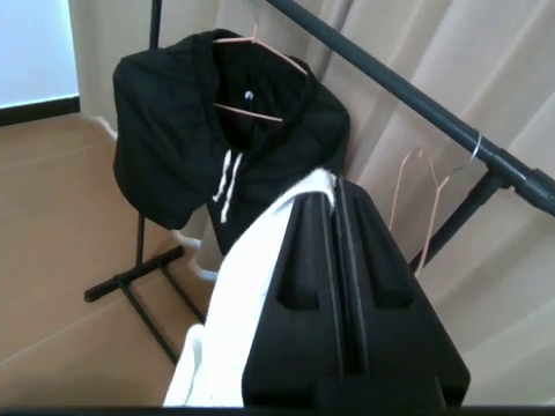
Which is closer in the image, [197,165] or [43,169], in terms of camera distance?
[197,165]

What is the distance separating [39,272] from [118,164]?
2.581 feet

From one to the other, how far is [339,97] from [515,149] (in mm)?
372

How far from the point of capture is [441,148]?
0.723m

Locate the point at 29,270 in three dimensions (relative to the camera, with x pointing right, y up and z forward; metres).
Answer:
(-0.891, -0.227, 1.401)

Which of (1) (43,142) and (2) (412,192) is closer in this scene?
(2) (412,192)

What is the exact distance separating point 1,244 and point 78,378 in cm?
59.6

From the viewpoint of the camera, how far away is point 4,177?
5.318 ft

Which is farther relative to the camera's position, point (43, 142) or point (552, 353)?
point (43, 142)

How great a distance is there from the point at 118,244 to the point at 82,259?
14.2cm

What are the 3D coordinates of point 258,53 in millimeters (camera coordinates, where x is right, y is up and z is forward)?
(-33, 275, 670)

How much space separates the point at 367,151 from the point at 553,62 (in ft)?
1.228

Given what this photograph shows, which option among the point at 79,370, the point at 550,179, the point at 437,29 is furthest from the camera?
the point at 79,370

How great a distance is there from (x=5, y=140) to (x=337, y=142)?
5.467 feet

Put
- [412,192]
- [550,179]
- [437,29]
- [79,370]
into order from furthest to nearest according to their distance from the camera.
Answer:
1. [79,370]
2. [412,192]
3. [437,29]
4. [550,179]

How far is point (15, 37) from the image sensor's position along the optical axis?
1.577 m

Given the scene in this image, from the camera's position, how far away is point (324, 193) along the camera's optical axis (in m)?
0.113

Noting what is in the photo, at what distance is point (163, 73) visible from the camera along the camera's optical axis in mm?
650

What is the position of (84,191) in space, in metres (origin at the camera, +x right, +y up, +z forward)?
(-0.845, 0.075, 1.703)

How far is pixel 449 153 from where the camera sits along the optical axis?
71.5cm

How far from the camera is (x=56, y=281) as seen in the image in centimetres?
140.6

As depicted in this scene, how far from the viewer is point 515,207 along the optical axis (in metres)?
0.680

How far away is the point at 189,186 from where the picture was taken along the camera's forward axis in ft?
2.860
